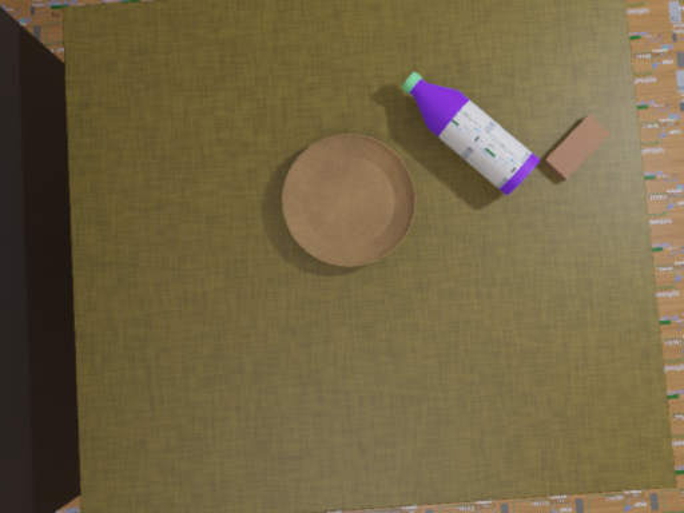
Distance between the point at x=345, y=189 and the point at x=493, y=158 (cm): 22
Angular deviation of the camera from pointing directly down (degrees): 5
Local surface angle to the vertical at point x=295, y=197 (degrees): 60
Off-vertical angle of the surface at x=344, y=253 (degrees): 61
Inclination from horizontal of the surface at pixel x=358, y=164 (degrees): 1
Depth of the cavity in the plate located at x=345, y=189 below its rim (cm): 2
